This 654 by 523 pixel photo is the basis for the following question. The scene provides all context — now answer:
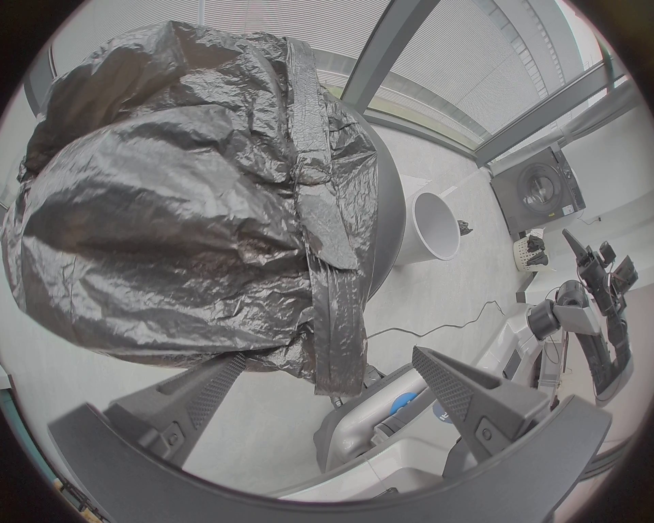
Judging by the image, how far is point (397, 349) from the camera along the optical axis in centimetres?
59.0

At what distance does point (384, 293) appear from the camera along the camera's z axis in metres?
0.638

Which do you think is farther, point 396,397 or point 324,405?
point 324,405

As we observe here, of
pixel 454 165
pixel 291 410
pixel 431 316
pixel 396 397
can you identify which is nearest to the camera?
pixel 396 397

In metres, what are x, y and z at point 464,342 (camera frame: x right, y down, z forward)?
(0.684, 0.408, 0.700)

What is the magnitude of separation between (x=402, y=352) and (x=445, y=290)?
0.365 m

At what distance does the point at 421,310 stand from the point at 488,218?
107.1cm

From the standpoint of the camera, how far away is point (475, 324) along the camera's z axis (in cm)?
74.9

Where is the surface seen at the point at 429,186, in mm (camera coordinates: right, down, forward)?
(556, -410, 837)

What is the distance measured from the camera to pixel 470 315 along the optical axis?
0.747m

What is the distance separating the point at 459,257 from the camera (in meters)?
0.814

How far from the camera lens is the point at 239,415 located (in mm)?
412

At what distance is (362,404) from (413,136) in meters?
1.350

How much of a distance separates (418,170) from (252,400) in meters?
1.253

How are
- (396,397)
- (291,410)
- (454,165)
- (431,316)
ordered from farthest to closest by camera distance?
1. (454,165)
2. (431,316)
3. (291,410)
4. (396,397)

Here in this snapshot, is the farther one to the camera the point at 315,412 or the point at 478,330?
the point at 478,330

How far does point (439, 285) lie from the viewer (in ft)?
2.413

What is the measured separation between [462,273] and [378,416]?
2.692ft

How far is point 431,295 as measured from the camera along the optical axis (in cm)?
70.8

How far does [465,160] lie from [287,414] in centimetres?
199.6

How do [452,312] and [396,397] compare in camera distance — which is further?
[452,312]

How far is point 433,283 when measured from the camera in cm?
72.3

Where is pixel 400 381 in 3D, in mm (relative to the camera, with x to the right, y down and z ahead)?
(175, 289, 354)
